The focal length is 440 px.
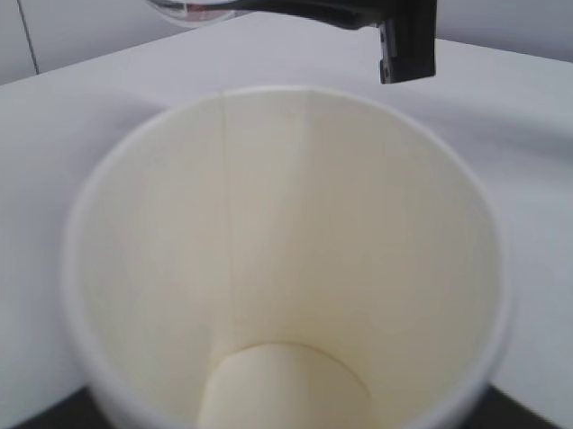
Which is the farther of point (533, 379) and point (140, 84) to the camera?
point (140, 84)

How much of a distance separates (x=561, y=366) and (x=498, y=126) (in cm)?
22.7

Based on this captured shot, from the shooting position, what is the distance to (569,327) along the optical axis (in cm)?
17.9

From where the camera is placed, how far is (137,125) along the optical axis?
308 mm

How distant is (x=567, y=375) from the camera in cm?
16.1

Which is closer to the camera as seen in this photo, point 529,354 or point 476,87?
point 529,354

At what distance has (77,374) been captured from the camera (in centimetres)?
15.0

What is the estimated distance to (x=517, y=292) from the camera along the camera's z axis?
19.5 cm

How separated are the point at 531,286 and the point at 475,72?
1.063 feet

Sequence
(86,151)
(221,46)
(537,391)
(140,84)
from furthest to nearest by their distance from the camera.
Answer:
(221,46) → (140,84) → (86,151) → (537,391)

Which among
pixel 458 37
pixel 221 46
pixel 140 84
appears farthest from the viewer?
pixel 458 37

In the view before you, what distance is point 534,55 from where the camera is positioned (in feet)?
1.764

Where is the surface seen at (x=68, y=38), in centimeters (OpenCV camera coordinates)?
(-19.8, -16.1, 40.1)

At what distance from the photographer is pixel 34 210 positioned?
8.73 inches

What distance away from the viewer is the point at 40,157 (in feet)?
0.867

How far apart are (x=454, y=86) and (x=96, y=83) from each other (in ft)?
1.050

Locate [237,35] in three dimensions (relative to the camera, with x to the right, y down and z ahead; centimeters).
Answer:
(-5.8, -21.4, 52.3)

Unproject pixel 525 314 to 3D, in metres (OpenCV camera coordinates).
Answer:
(0.098, 0.041, 0.185)

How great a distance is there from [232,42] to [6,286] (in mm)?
390

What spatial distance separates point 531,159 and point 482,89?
5.54 inches

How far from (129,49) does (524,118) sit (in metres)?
0.376

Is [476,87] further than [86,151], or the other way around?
[476,87]

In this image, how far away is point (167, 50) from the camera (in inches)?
17.86
